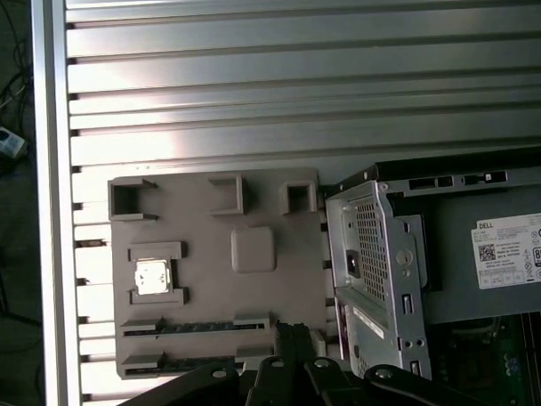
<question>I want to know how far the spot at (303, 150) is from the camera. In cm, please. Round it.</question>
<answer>approx. 38 cm</answer>
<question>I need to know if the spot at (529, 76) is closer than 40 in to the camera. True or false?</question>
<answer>true</answer>
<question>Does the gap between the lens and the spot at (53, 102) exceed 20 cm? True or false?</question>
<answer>true</answer>
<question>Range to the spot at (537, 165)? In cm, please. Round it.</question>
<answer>approx. 21 cm</answer>
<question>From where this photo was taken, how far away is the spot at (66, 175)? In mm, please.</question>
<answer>approx. 372 mm</answer>
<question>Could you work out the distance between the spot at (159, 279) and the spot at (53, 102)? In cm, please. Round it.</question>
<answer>approx. 23 cm</answer>
